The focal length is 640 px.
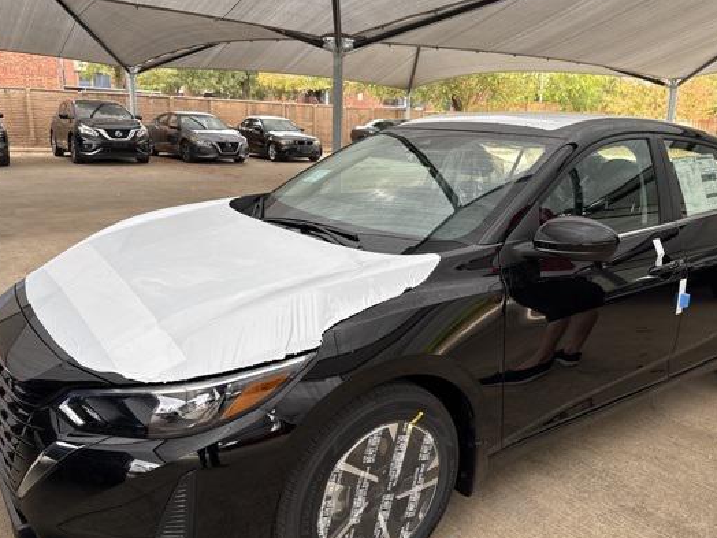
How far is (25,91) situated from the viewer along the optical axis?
2174 centimetres

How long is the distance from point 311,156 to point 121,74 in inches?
805

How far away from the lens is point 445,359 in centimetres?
210

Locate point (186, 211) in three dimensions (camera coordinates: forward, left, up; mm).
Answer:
(3210, 850, 285)

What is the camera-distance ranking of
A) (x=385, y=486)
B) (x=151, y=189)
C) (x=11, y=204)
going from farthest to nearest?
(x=151, y=189)
(x=11, y=204)
(x=385, y=486)

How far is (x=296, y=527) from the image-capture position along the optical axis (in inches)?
74.6

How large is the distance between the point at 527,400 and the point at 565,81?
38.9 meters

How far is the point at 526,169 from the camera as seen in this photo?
2553 mm

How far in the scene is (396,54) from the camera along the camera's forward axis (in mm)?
20483

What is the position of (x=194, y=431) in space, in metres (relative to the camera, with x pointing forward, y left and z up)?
(1.72, 0.44, -0.43)

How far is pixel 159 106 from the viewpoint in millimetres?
25367

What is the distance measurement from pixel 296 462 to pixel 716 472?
2178 mm

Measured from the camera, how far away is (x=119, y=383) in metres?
1.78

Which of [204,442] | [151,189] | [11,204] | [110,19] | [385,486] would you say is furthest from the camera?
[110,19]

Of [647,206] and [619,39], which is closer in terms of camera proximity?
[647,206]

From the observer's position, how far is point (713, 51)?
14.1 meters

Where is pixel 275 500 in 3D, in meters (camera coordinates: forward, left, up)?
(1.83, 0.24, -0.66)

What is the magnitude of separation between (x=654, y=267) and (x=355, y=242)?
1.34m

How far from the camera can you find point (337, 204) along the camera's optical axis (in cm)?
296

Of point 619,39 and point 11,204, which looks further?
point 619,39

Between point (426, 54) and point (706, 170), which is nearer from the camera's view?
point (706, 170)

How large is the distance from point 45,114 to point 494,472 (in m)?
23.2

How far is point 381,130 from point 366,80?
71.0 ft
